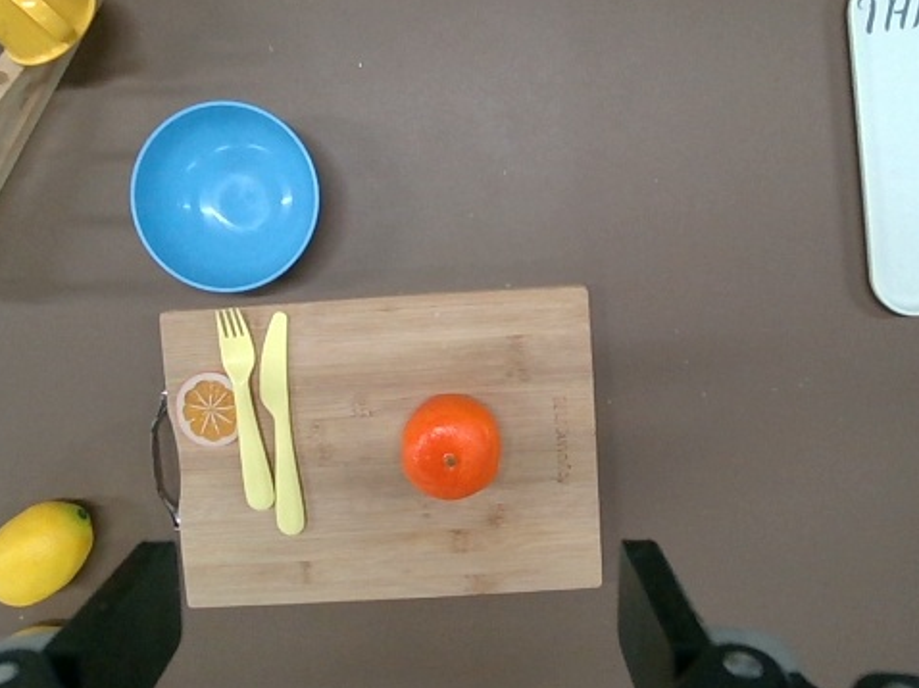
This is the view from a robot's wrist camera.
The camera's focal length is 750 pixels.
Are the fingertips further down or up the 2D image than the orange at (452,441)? In the 2D image, the fingertips appear further down.
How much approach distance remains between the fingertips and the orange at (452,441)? 34.7 cm or so.
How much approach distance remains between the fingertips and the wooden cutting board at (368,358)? 40.5 cm or so.
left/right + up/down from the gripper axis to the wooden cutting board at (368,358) Go 5.2 cm left and 3.7 cm down.
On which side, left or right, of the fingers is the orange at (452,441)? From what I can see, right.
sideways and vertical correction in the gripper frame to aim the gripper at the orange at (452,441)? Go 1.3 cm right and 8.3 cm down.
